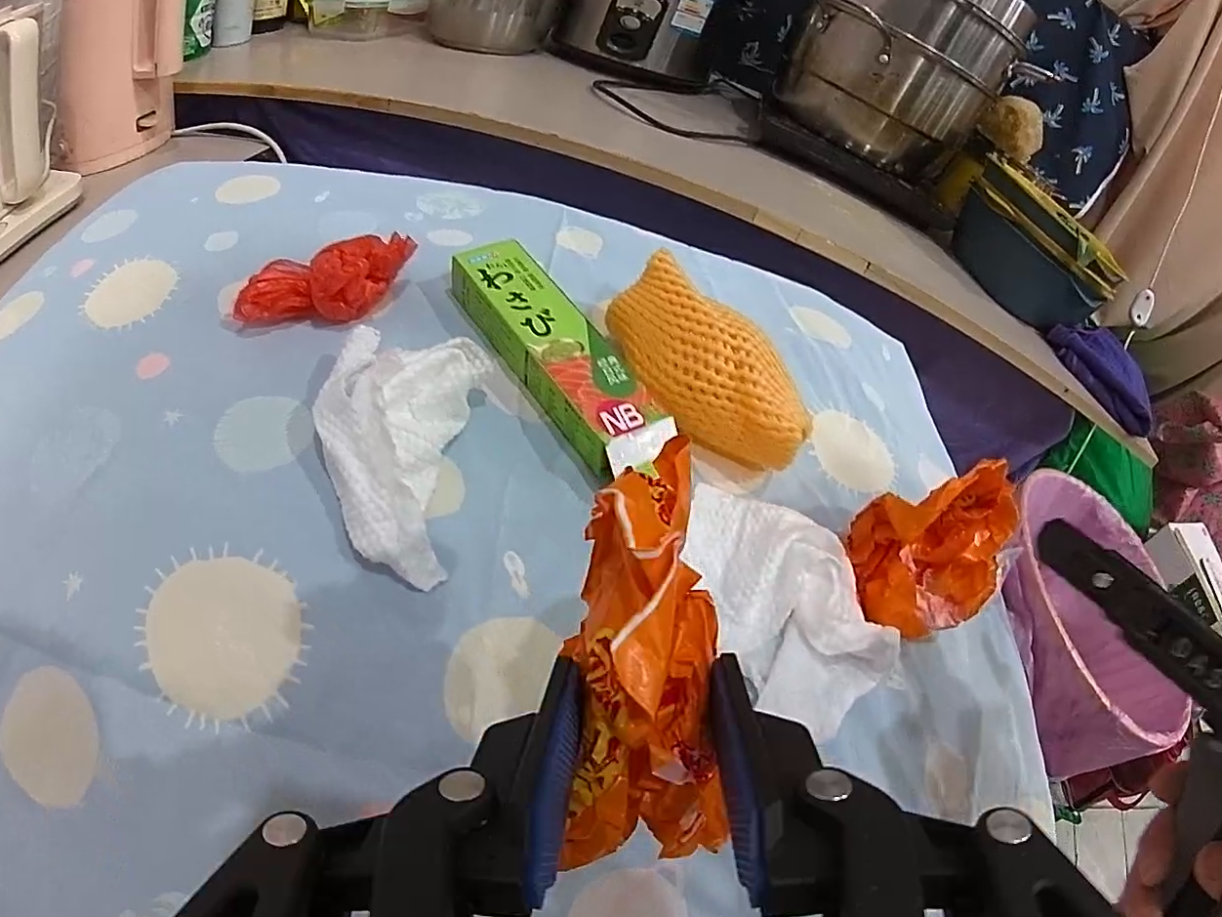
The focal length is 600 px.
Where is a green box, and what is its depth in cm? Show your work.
Pixel: (543, 337)
Endpoints: (522, 383), (592, 326)
Apparent size = sqrt((592 - 522)^2 + (383 - 326)^2) = 90 px
Actual size ≈ 4.4 cm
Depth = focal length * actual size / apparent size = 600 * 4.4 / 90 = 29.3 cm
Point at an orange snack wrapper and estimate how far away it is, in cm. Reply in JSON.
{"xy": [927, 570], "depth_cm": 24.9}
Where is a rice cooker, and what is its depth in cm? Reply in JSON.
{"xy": [651, 15], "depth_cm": 56.1}
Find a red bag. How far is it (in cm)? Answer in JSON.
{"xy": [347, 274], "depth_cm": 24.2}
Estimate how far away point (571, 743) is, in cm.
9.7
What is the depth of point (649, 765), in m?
0.10
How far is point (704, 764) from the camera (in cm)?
10.5
